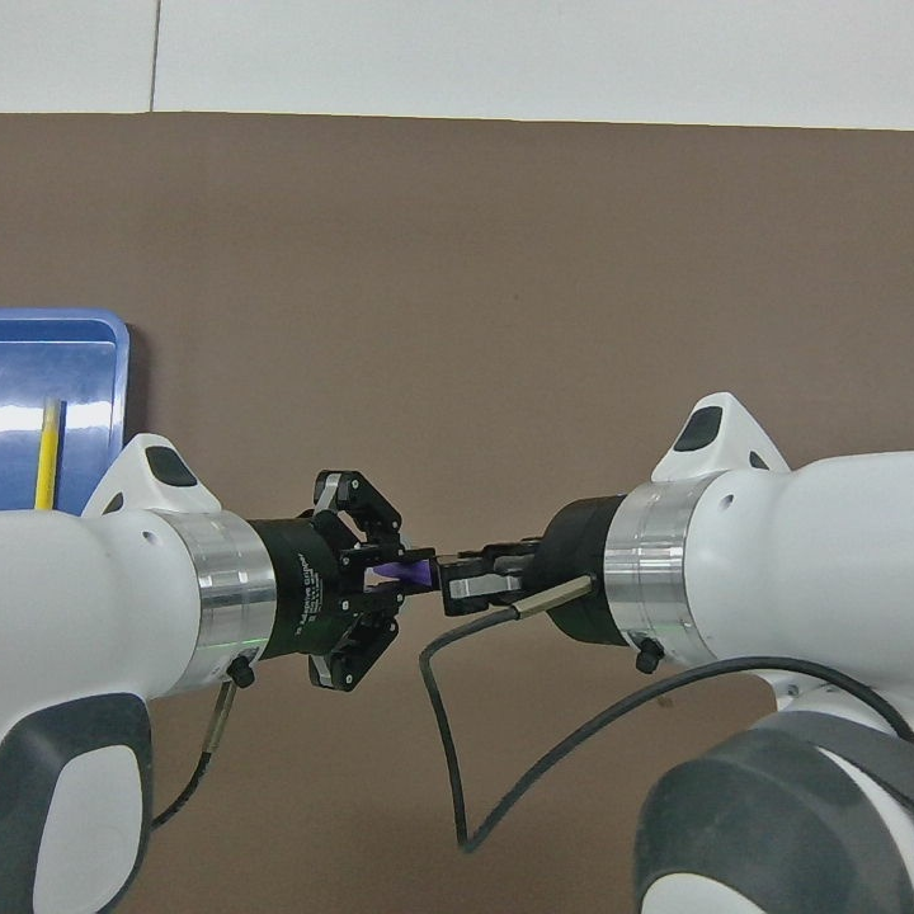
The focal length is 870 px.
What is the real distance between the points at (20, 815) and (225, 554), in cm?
13.3
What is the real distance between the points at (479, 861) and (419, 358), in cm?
49.3
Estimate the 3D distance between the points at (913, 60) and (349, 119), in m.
0.619
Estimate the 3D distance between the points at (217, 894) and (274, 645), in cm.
50.7
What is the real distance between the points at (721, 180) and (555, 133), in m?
0.185
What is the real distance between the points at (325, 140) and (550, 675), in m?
0.606
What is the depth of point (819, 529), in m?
0.311
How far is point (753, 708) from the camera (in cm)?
85.0
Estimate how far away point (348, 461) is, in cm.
88.2
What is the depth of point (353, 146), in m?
0.929
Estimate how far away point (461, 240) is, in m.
0.924
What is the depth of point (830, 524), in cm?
30.8
